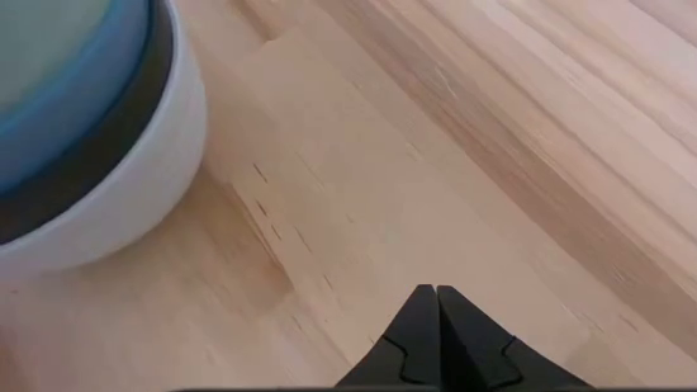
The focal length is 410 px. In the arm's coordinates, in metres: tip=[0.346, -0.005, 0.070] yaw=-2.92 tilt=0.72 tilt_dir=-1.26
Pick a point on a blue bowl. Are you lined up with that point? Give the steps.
Blue bowl: pixel (48, 121)
Spot straight below the gripper: (440, 335)
Offset right in the picture ≈ -0.117 m
Offset up in the picture ≈ 0.053 m
Picture right, in the arm's axes = (cos(yaw), sin(yaw)) = (cos(-2.92), sin(-2.92)) = (-0.976, -0.220)
Picture up, in the arm's axes = (-sin(yaw), cos(yaw)) = (0.220, -0.976)
Move = offset right * picture right + offset up * picture up = -0.117 * (-0.976, -0.220) + 0.053 * (0.220, -0.976) = (0.126, -0.026) m
New position = tip + move = (0.346, -0.005) + (0.126, -0.026) = (0.472, -0.031) m
Distance to move = sqrt(0.126^2 + (-0.026)^2) = 0.129 m
Lined up (within 0.02 m)? 0.129 >= 0.02, so no
